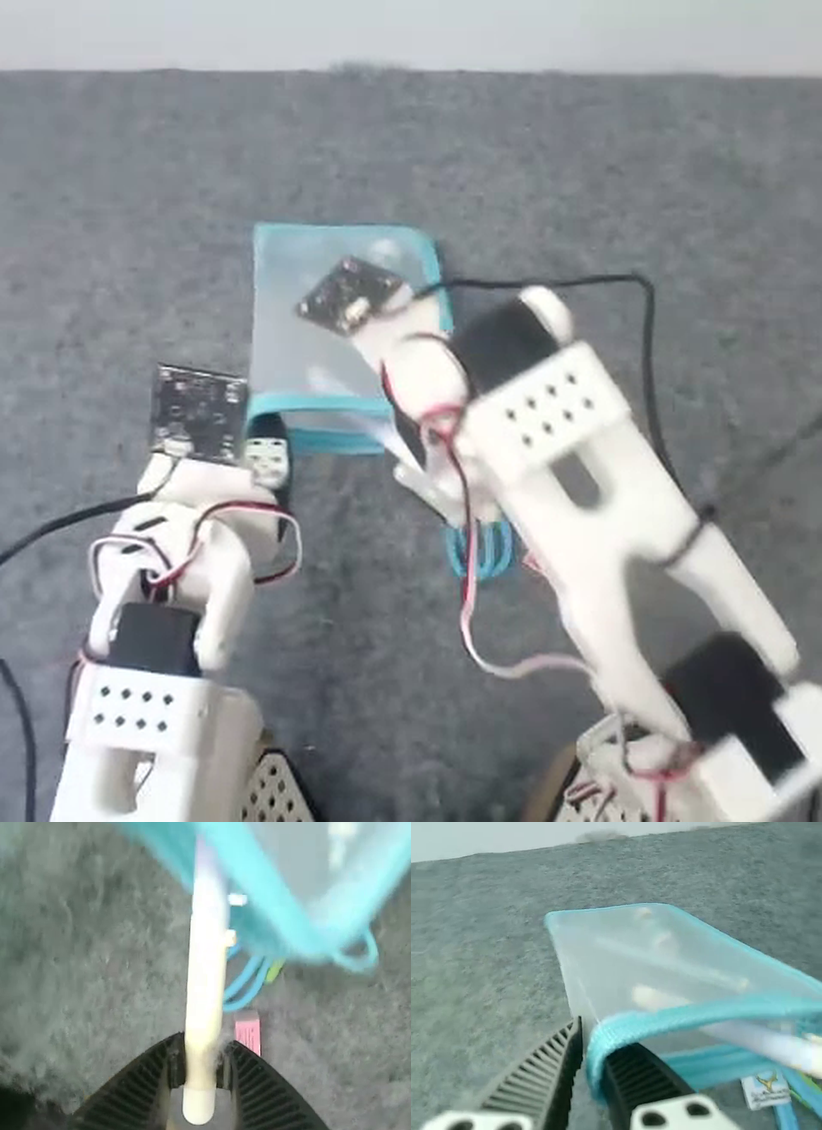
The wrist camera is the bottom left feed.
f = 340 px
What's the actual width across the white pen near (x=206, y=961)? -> It measures about 1.2 cm.
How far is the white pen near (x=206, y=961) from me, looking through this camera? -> Around 11.1 cm.
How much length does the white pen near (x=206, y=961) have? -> 9.7 cm or so.
